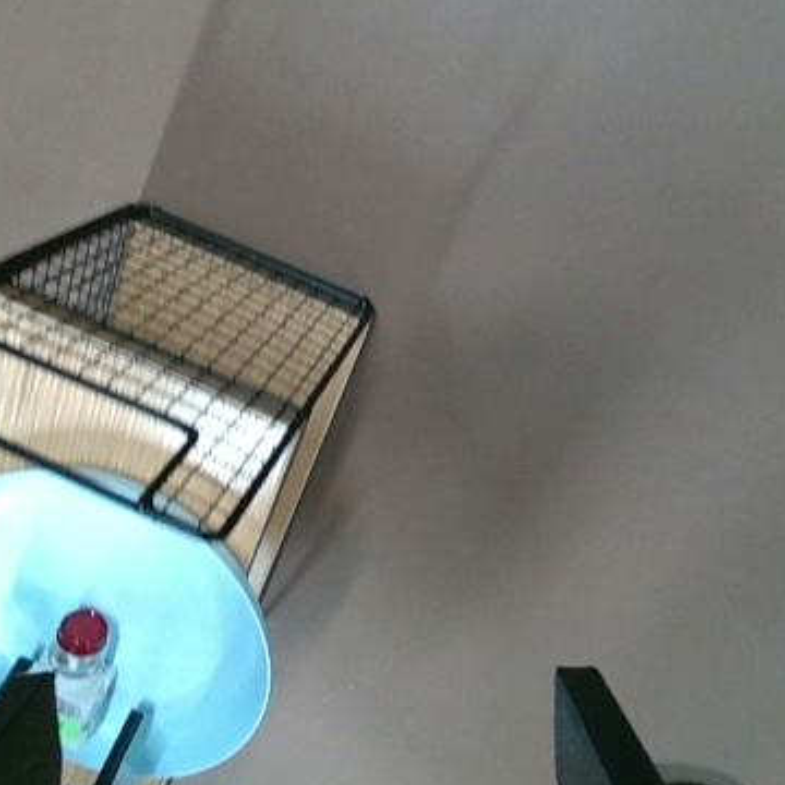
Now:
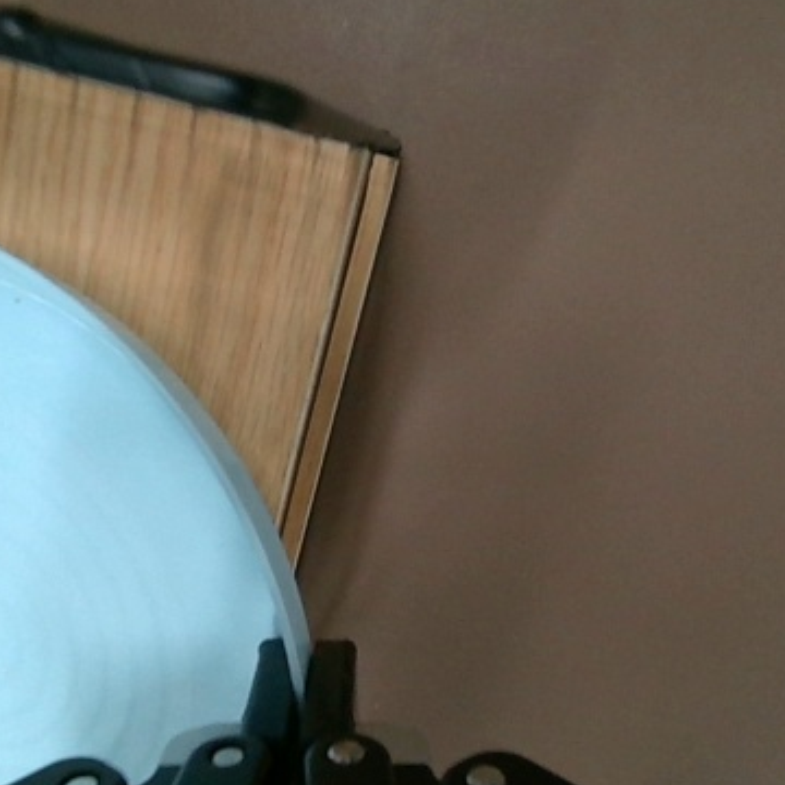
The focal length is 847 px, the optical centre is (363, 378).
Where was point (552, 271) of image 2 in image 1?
[462, 396]
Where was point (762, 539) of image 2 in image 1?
[577, 577]
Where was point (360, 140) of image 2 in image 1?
[346, 306]
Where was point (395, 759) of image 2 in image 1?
on the gripper
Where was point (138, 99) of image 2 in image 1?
[195, 389]
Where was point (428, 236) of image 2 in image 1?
[386, 361]
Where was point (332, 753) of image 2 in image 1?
on the gripper
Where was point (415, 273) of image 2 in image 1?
[375, 382]
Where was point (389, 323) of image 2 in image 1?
[356, 408]
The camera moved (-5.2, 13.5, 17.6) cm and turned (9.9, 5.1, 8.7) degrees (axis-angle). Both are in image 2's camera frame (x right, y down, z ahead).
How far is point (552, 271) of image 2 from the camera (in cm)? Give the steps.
In image 1: (462, 396)
Lens distortion: small
Corrected for the turn = (462, 396) rotated by (-9.9, -5.1, -8.7) degrees = (400, 534)
Disparity in y = 534 − 271 = 263 px
Pixels from centre = 534 − 378 = 156 px
Depth = (focal length × move down − pixels from centre × move ahead) ÷ disparity = (847 × 13.5 − 156 × 17.6) ÷ 263 = (11434.5 − 2745.6) ÷ 263 = 8688.9 ÷ 263 = 33.0 cm
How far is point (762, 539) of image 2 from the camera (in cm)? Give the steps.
In image 1: (577, 577)
Lens distortion: small
Corrected for the turn = (577, 577) rotated by (-9.9, -5.1, -8.7) degrees = (547, 702)
Disparity in x = 547 − 762 = -215 px
Pixels from centre = 547 − 363 = 184 px
Depth = (focal length × move right − pixels from centre × move ahead) ÷ disparity = (847 × (-5.2) − 184 × 17.6) ÷ (-215) = (-4404.4 − 3238.4) ÷ (-215) = -7642.8 ÷ (-215) = 35.5 cm
